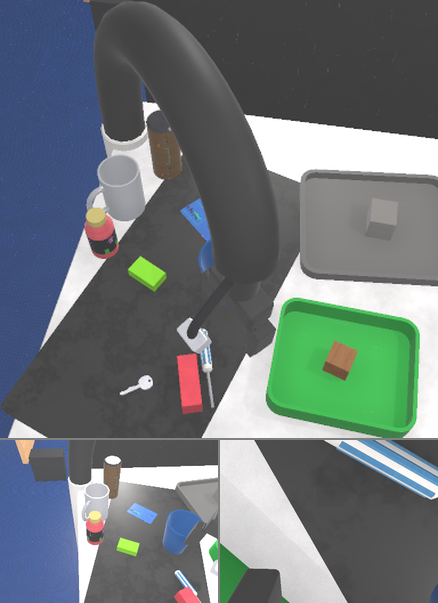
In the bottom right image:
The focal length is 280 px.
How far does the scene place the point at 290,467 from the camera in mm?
142

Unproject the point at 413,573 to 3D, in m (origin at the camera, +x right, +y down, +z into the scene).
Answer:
(0.051, 0.031, 0.168)

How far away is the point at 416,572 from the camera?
0.17m

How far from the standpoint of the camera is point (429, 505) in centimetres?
15.0

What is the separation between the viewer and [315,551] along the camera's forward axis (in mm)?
163

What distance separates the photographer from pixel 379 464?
125 mm

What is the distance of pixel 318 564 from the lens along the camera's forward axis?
16.7 centimetres

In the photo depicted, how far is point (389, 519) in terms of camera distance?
0.15m

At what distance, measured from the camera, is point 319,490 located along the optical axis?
0.15 m

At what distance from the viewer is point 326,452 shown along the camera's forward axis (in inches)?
5.45
